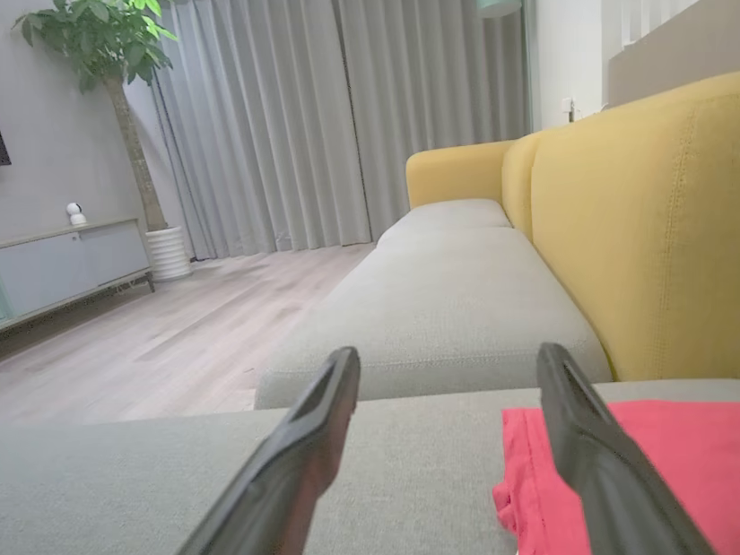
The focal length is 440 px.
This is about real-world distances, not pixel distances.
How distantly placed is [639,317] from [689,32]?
845 mm

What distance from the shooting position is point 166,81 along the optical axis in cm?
401.6

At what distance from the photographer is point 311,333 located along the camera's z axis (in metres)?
0.787

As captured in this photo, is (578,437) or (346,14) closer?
(578,437)

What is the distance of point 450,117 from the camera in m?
3.689

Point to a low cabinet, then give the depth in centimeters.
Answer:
(3,280), 229.9 centimeters

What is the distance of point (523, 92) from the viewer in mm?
3526

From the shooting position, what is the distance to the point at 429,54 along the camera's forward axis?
3.601 metres

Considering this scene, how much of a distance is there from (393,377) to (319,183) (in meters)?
3.548

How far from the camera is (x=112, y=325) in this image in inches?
101.24

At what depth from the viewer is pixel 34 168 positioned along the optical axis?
2938 millimetres

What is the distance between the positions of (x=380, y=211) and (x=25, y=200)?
7.732 feet

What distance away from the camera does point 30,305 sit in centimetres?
241.3

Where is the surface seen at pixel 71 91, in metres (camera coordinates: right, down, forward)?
(-1.904, -1.190, 3.242)

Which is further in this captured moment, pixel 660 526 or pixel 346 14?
pixel 346 14

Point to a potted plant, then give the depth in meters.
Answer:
[106,30], 3.137 meters

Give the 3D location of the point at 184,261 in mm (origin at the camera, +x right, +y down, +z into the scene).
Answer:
(-1407, -110, 3682)

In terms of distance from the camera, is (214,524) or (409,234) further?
(409,234)

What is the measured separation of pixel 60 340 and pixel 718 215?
111.21 inches
